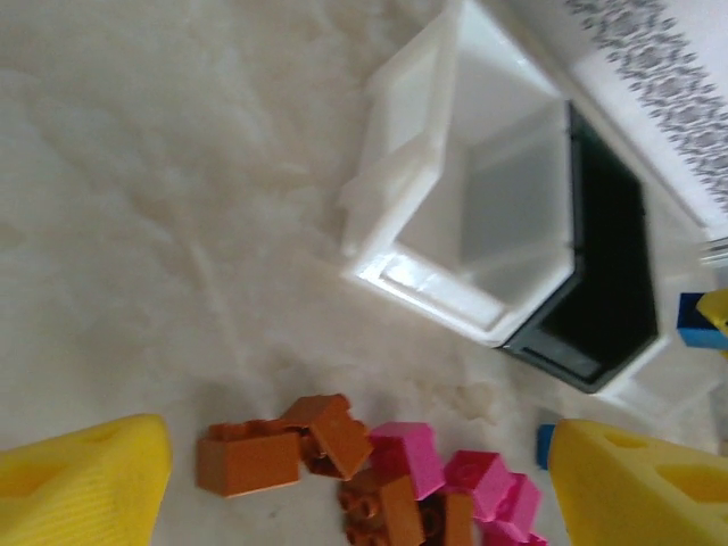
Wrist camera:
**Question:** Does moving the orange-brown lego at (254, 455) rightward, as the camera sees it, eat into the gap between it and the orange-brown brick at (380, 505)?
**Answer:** yes

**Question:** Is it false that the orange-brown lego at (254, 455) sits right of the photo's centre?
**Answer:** yes

